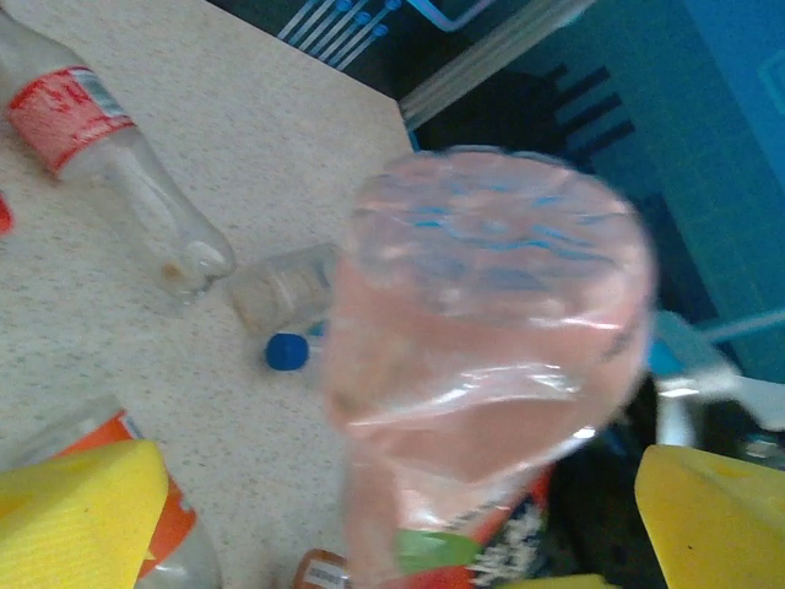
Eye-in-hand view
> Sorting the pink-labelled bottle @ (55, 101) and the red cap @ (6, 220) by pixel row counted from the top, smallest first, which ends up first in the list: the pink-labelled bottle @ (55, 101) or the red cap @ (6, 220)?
the pink-labelled bottle
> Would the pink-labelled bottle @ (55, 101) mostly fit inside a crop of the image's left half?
yes
